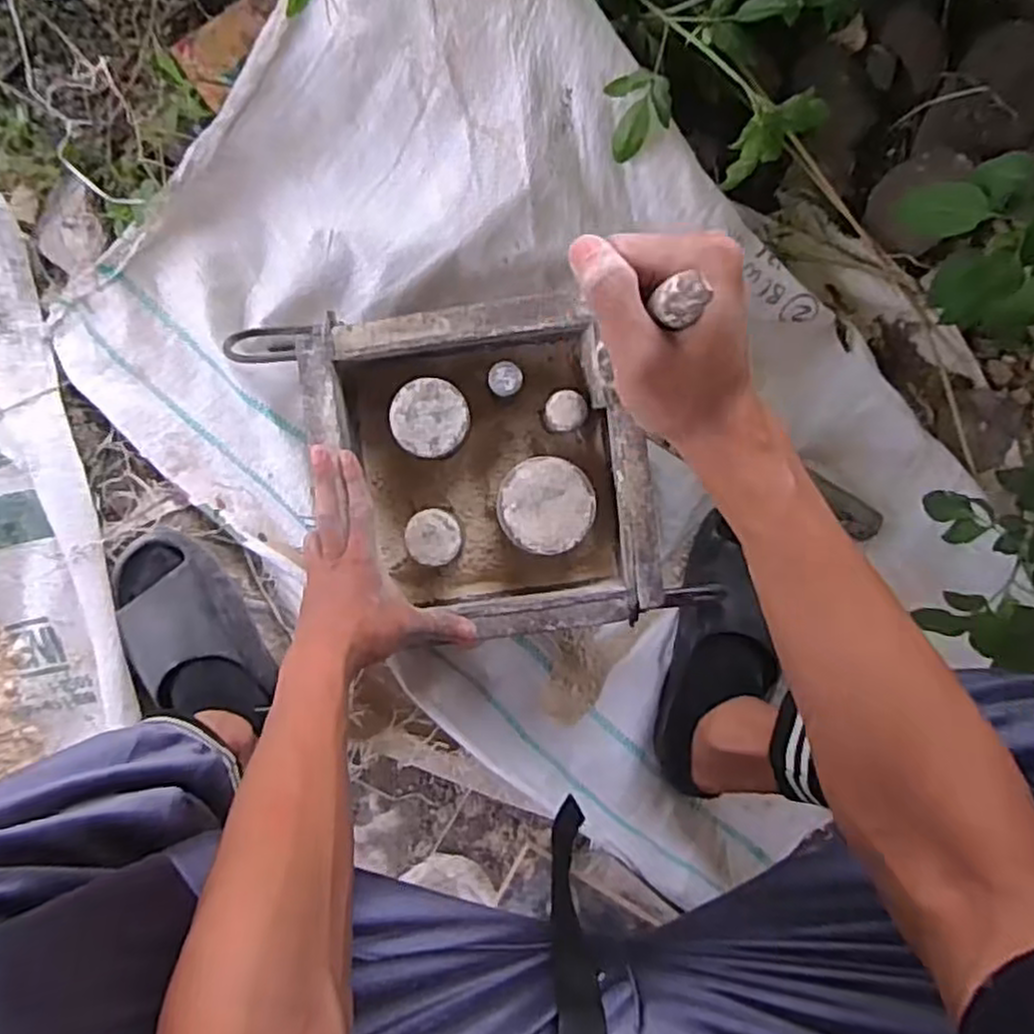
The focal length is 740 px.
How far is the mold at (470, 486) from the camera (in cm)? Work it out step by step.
Edges: (226, 340), (686, 596)
True size ≈ 41.5 cm
Apparent size = sqrt((686 - 226)^2 + (596 - 340)^2) = 526 px
Depth = focal length * true size / apparent size = 740 * 41.5 / 526 = 58.4 cm
